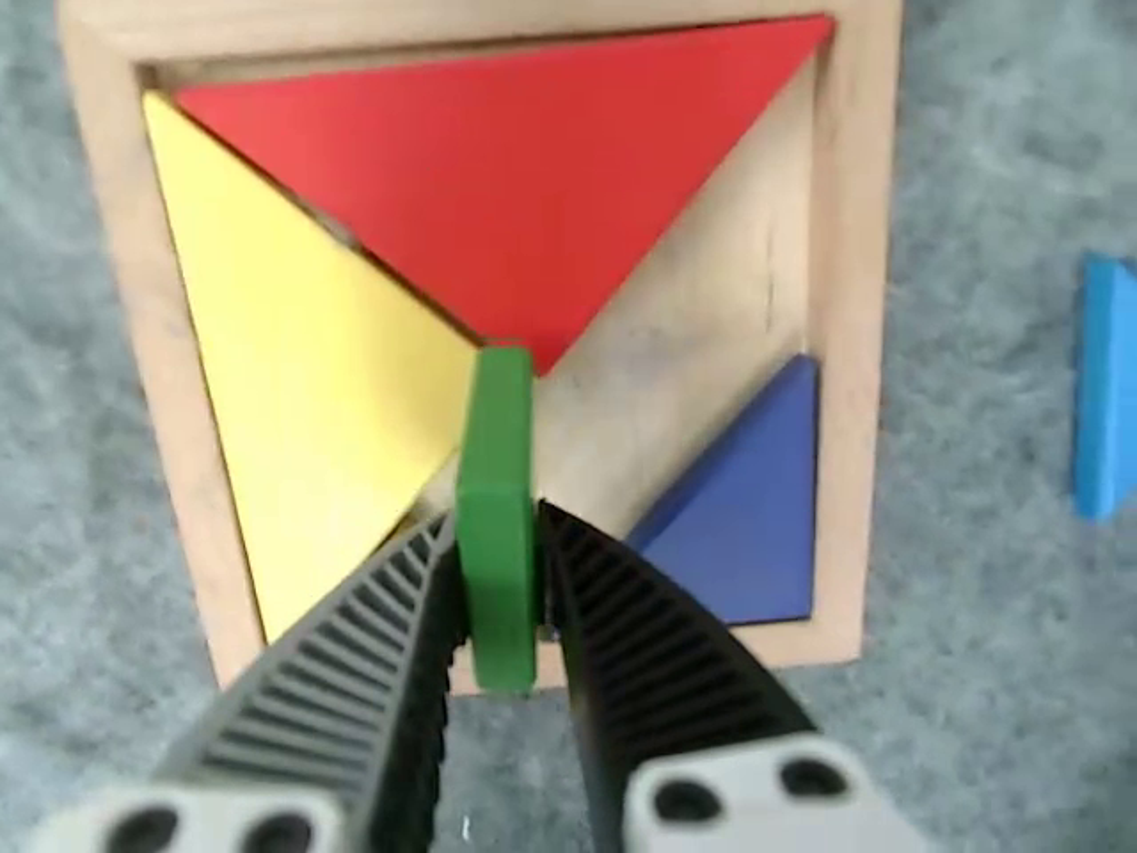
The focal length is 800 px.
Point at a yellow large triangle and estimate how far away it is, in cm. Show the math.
Pixel: (304, 409)
Opposite edges: (203, 368), (437, 314)
Span in pixels = √((437 − 203)² + (368 − 314)²) = 240 px
True span ≈ 3.9 cm
Distance from the camera = focal length × true span ÷ span in pixels = 800 × 3.9 ÷ 240 = 13.0 cm
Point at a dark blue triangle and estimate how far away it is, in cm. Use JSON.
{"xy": [747, 507], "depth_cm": 14.2}
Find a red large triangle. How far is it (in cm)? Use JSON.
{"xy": [517, 198], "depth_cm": 12.4}
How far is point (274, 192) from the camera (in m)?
0.122
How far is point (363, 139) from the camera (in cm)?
12.1
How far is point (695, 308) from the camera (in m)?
0.138
